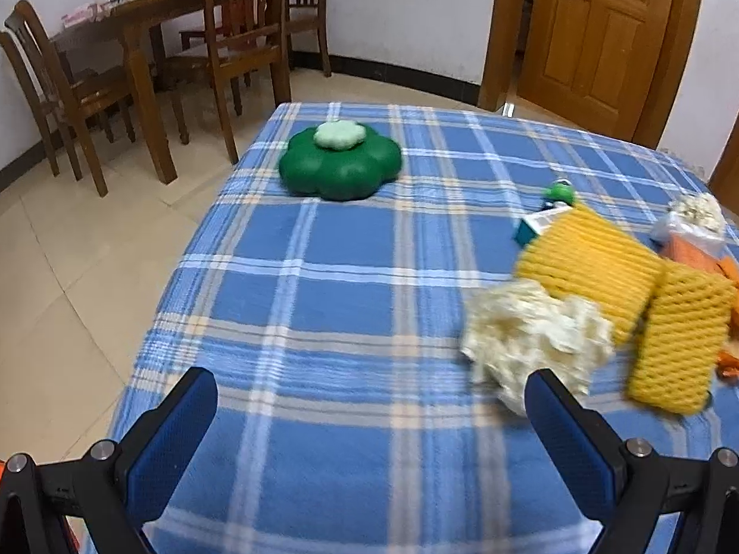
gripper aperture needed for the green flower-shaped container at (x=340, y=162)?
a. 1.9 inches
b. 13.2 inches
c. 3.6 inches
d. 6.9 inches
c
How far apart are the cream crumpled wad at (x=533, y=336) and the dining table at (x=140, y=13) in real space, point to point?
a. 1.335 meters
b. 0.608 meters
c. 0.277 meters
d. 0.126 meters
a
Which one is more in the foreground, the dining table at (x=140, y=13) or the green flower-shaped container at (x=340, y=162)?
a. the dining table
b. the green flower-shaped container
b
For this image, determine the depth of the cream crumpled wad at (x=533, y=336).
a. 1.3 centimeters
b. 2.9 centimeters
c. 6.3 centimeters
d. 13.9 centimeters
d
